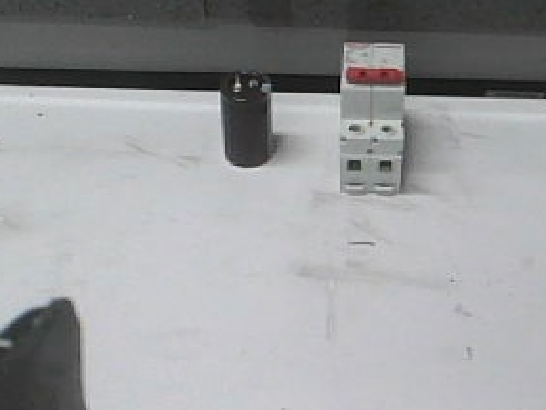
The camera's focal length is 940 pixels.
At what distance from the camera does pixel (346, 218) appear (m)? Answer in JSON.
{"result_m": 0.527}

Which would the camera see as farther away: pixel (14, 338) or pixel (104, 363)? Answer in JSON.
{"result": "pixel (104, 363)"}

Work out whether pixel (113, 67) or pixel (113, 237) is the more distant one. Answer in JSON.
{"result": "pixel (113, 67)"}

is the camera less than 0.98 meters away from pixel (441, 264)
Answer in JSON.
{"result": true}

